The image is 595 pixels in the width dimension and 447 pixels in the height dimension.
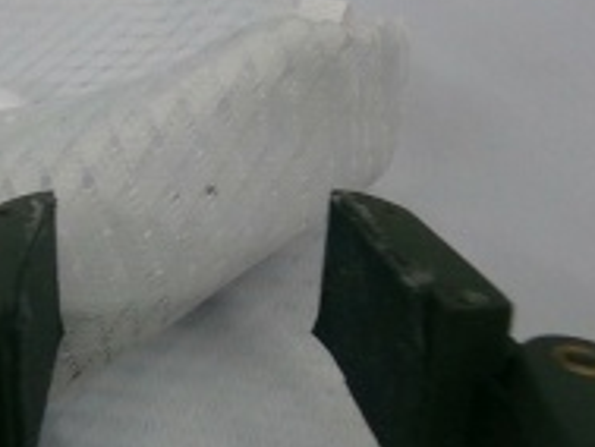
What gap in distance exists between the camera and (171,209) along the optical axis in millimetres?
117

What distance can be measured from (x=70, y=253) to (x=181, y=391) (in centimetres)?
4.7

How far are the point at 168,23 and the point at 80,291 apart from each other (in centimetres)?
10.0

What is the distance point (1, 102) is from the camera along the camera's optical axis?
0.580 ft

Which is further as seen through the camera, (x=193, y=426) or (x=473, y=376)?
(x=193, y=426)

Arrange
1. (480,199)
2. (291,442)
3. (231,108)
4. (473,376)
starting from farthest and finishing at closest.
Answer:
(480,199), (291,442), (231,108), (473,376)

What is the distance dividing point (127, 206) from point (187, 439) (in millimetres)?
56

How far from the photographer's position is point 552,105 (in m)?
0.181

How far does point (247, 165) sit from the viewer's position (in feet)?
0.401

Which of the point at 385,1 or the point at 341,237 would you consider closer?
the point at 341,237

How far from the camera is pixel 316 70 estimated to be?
5.08 inches

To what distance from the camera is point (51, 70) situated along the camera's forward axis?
182 millimetres

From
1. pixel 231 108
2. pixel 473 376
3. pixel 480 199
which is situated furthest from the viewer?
pixel 480 199

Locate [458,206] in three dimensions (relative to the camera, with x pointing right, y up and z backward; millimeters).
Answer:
(35, 4, -168)

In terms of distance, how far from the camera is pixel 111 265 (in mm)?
116

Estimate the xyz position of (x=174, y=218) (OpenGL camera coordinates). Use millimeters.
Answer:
(-21, 1, -118)

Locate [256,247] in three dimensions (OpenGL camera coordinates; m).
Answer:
(-0.008, -0.005, -0.133)

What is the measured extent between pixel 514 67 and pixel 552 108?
1.4cm

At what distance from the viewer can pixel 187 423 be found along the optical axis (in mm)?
143

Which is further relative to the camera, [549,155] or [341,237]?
[549,155]

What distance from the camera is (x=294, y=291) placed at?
0.151 metres

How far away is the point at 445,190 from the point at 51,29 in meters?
0.116
